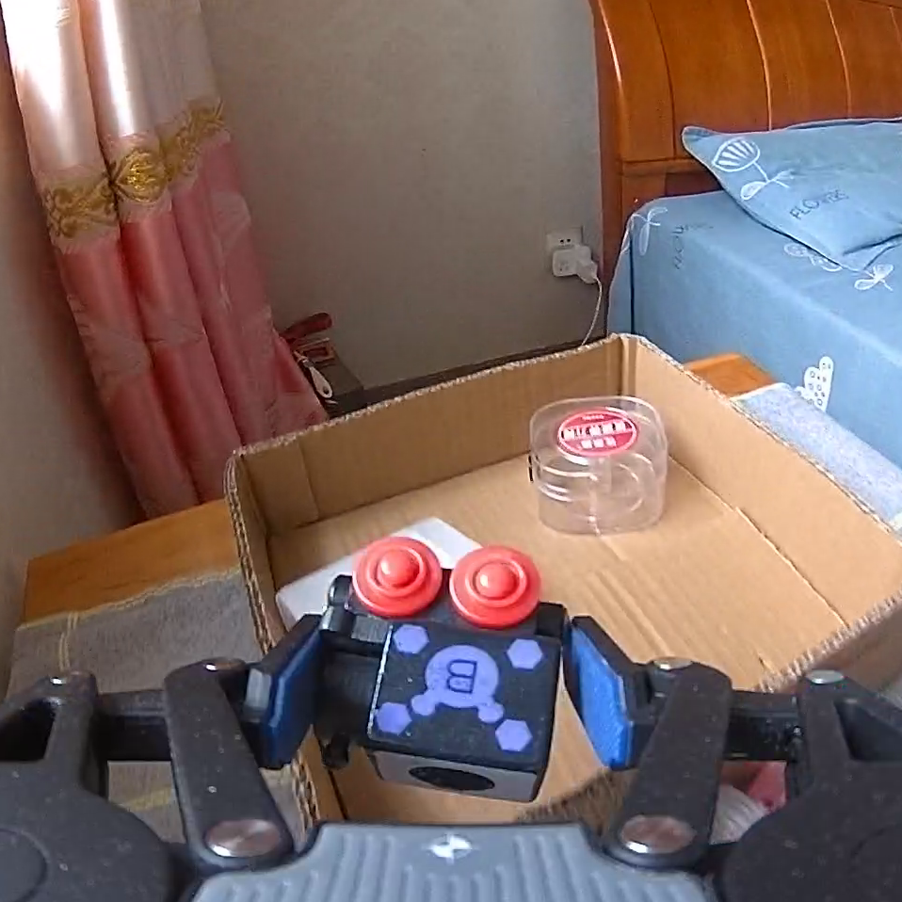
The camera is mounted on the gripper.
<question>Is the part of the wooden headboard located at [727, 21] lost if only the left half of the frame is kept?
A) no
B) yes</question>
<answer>B</answer>
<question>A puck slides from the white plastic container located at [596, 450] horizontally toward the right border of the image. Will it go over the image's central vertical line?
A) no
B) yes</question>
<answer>A</answer>
